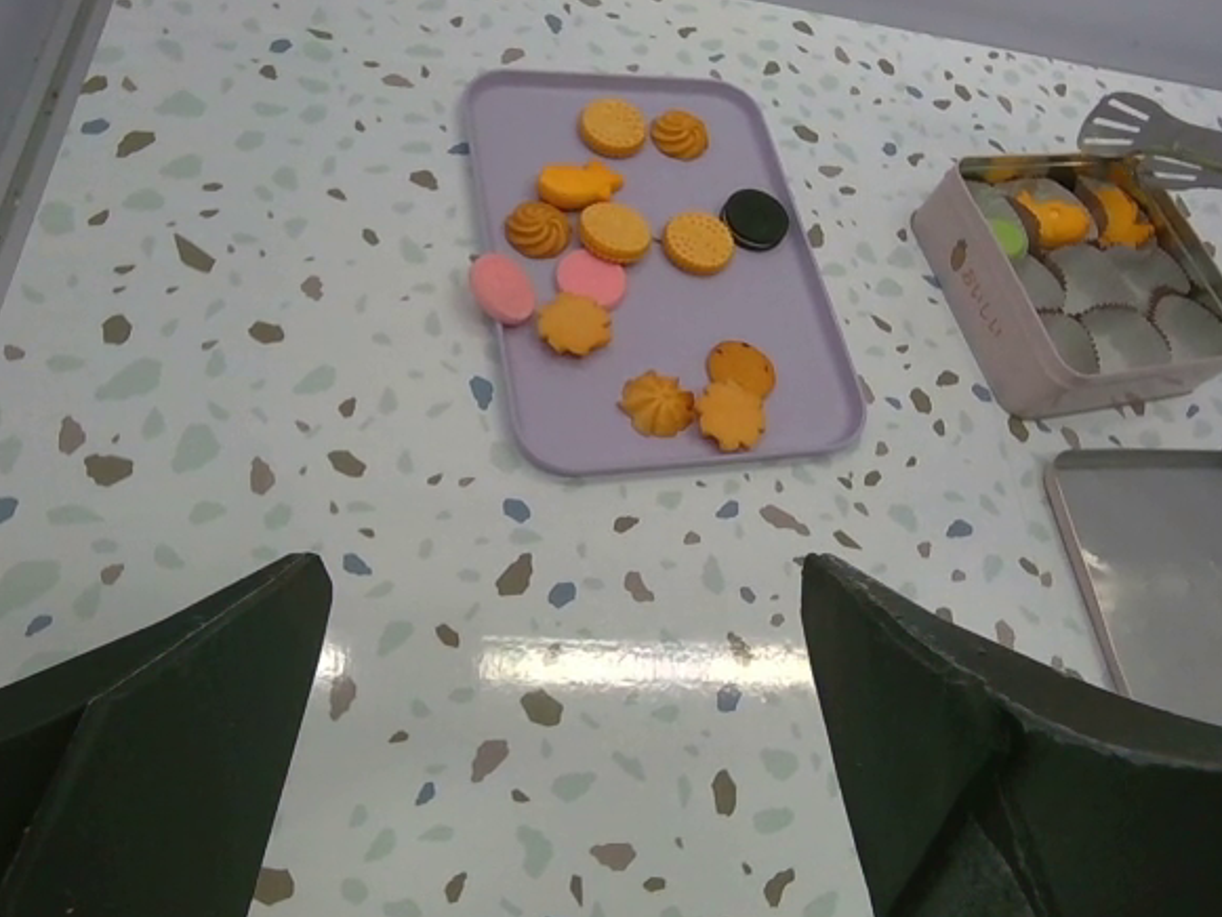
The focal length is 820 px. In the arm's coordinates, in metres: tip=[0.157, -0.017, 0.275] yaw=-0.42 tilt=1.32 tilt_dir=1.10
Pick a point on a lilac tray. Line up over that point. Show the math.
Lilac tray: at (804, 343)
Where the gripper would land: (469, 745)
Gap right in the image ~ 0.197 m
Gap up in the image ~ 0.249 m
Image right, in the arm's axes = (cos(yaw), sin(yaw)) = (cos(-0.42), sin(-0.42)) = (0.913, -0.408)
Image up, in the arm's axes = (-sin(yaw), cos(yaw)) = (0.408, 0.913)
Move = gap right * image right + gap up * image up = 0.197 * (0.913, -0.408) + 0.249 * (0.408, 0.913) = (0.281, 0.147) m
New position = tip + move = (0.157, -0.017) + (0.281, 0.147) = (0.438, 0.130) m
Length of the move = sqrt(0.281**2 + 0.147**2) = 0.317 m
Lined up already (within 0.02 m)? 0.317 >= 0.02, so no
